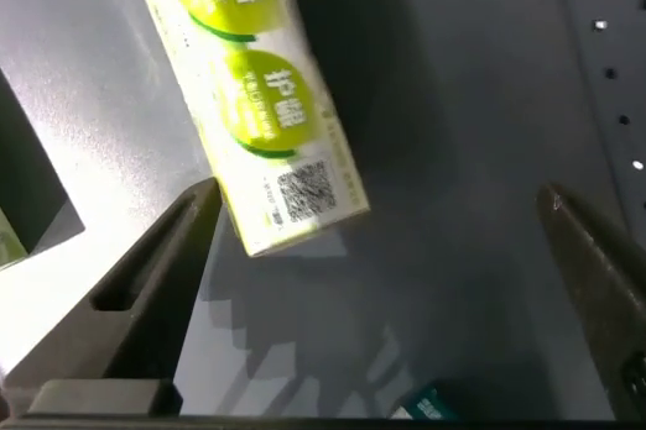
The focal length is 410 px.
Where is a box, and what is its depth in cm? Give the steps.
Position in the image: (254, 89)
Edges: (195, 123), (320, 74)
Apparent span = sqrt((320 - 195)^2 + (123 - 74)^2) = 134 px
Actual span ≈ 3.8 cm
Depth = focal length * actual span / apparent span = 410 * 3.8 / 134 = 11.6 cm
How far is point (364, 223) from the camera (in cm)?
17.8
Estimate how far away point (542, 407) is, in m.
0.22
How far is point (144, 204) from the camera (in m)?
0.15
